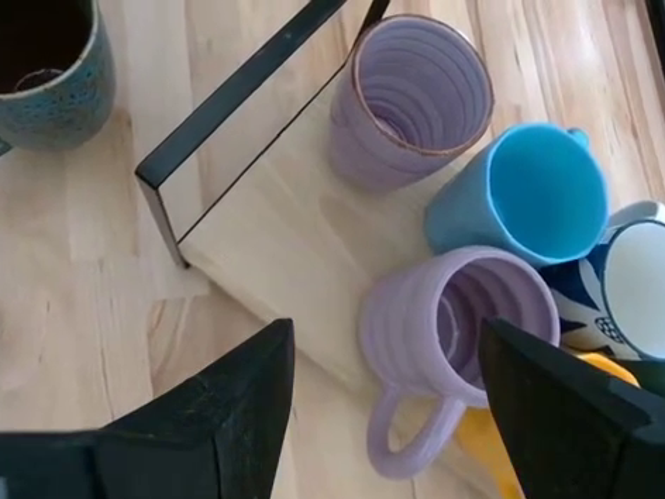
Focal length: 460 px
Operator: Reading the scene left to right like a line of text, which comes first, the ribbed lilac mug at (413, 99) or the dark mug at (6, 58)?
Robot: the dark mug
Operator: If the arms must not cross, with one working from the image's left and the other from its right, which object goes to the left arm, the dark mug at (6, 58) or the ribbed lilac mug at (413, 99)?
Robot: the dark mug
